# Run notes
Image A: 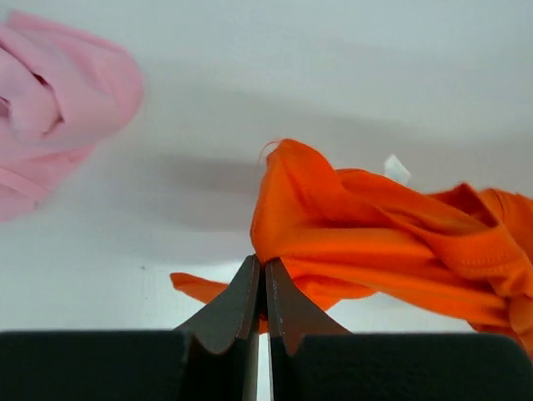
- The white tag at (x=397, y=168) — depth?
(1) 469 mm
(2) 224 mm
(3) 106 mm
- 1
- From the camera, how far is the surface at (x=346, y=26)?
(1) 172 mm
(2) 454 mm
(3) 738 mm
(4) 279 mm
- 2
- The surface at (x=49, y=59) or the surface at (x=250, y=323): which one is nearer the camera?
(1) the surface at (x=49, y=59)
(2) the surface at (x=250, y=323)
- 2
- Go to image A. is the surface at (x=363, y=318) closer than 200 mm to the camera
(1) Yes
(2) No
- 2
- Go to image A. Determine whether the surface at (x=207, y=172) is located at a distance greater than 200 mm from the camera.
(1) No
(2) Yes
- 2
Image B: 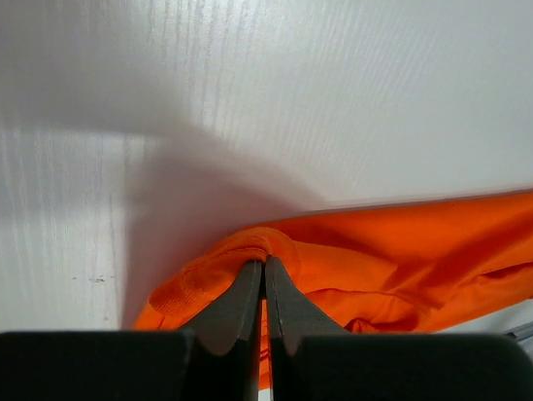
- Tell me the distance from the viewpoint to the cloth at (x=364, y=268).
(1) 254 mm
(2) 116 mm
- 1
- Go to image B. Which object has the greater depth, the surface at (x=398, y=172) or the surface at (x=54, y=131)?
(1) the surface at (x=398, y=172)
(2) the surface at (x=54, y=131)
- 1
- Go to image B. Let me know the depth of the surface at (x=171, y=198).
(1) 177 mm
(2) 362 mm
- 1
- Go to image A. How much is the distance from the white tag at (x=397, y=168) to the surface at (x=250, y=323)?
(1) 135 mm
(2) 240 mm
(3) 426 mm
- 3
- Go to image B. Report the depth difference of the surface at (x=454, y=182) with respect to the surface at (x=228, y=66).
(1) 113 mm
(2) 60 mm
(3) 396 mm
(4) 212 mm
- 1
